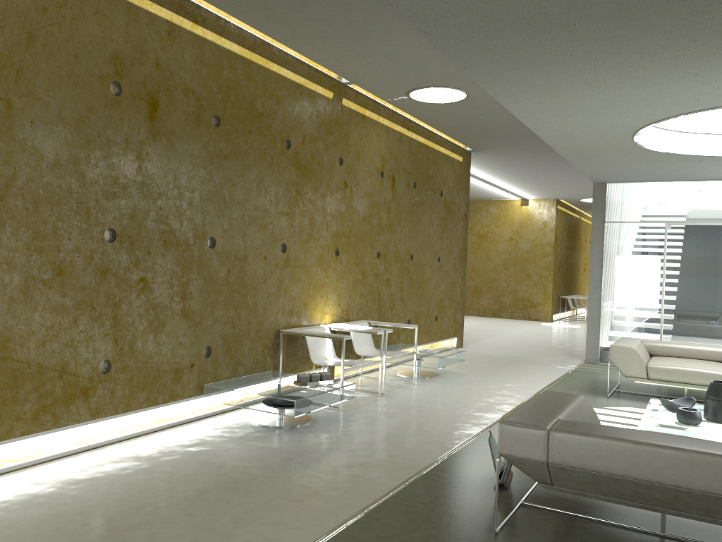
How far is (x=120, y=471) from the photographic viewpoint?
3.82 meters

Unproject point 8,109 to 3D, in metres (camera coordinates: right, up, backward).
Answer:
(-2.04, 0.93, -3.62)

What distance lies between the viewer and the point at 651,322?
9025mm

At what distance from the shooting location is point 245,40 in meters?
5.41

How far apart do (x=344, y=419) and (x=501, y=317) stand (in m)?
12.7

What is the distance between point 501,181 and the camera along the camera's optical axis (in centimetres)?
1381

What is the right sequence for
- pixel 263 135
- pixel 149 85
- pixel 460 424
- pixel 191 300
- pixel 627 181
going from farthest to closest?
pixel 627 181 > pixel 263 135 > pixel 460 424 > pixel 191 300 > pixel 149 85

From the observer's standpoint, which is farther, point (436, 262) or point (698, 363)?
point (436, 262)

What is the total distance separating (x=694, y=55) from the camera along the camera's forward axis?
387 cm

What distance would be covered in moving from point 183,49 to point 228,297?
6.62 feet

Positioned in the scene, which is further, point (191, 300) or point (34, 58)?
point (191, 300)

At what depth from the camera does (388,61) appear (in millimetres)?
6070

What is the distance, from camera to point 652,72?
4223mm

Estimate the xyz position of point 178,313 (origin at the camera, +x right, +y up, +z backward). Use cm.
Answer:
(-142, -33, -485)

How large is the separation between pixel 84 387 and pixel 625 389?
5.83 metres

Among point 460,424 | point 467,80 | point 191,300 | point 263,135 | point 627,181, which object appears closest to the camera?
point 191,300

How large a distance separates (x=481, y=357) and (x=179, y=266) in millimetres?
5792

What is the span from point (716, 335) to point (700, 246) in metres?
1.24

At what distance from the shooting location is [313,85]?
6358 millimetres

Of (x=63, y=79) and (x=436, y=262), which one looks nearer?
(x=63, y=79)

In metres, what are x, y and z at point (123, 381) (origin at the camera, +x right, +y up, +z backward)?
(-1.68, -0.78, -4.42)

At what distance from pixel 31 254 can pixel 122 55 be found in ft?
4.98

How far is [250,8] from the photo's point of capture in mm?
4932
